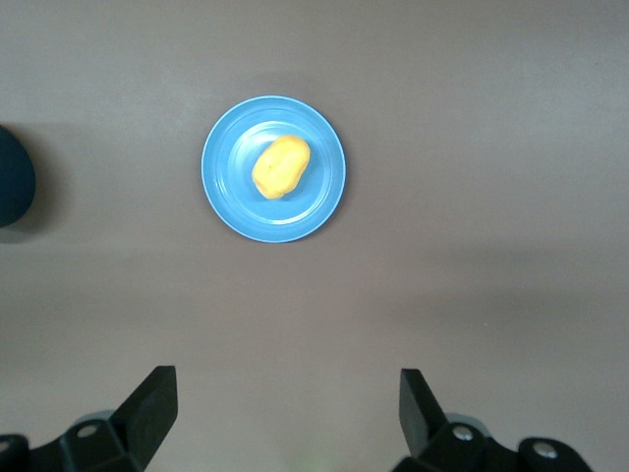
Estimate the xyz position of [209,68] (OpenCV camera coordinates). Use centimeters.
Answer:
(-14.8, -23.4, 52.4)

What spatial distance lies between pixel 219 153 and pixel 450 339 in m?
0.44

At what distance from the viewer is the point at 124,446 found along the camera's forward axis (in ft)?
0.36

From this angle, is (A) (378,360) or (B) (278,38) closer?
(B) (278,38)

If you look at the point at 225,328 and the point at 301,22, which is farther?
the point at 225,328

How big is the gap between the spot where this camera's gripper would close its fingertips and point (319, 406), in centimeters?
50.3

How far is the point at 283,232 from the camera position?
0.55 metres

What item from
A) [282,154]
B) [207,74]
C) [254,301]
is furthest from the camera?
[254,301]

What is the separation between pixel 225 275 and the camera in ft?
1.91

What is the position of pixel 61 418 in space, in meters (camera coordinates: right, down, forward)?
(-0.440, 0.311, 0.648)

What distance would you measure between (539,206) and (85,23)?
0.68 m

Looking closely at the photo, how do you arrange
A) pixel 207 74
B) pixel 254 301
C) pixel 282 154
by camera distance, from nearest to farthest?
1. pixel 282 154
2. pixel 207 74
3. pixel 254 301

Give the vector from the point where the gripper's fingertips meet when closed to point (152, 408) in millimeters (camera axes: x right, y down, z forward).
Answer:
(-44, -2, -37)

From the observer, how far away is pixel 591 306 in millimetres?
563

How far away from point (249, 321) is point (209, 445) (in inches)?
9.59

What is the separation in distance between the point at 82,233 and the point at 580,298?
760 mm

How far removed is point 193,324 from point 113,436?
51.8cm

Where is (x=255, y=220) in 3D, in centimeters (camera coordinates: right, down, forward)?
(-8.9, -2.4, 54.9)

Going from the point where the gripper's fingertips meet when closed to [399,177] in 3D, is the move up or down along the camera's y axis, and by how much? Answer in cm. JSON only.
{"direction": "up", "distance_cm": 14.5}

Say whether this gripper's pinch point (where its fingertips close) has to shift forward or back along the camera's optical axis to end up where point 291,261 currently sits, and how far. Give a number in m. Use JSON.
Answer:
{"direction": "forward", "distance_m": 0.408}

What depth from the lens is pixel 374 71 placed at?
51.4cm

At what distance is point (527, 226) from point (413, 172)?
184 millimetres

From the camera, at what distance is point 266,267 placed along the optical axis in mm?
576

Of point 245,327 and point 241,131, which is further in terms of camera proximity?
point 245,327

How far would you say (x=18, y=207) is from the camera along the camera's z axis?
54.8 cm

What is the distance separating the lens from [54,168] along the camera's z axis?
1.844ft

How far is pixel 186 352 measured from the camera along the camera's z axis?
0.61 metres
